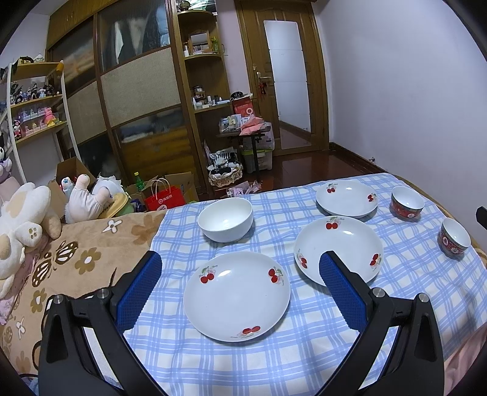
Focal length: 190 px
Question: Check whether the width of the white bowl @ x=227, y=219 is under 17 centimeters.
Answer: Yes.

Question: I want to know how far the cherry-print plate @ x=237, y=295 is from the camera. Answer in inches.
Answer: Approx. 12.0 inches.

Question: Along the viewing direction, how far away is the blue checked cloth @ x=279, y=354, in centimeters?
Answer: Approx. 19.9 centimeters.

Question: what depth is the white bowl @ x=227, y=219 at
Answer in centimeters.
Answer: Approx. 49.1 centimeters.

